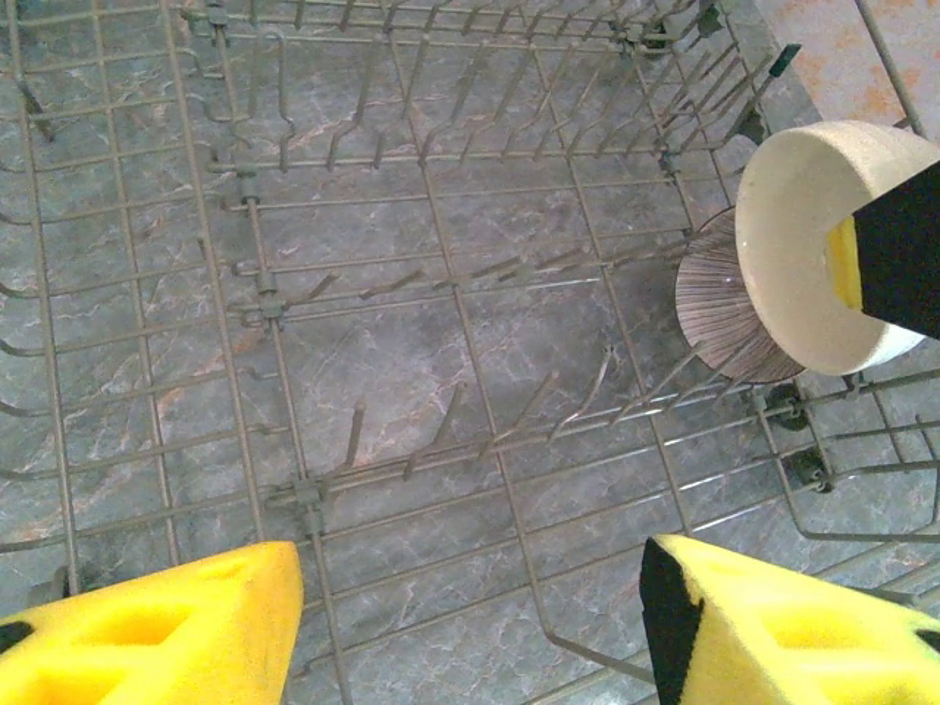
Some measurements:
**Determine whether the white bowl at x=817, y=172 is within 20 centimetres of the end-effector fingertips. True or false?**
false

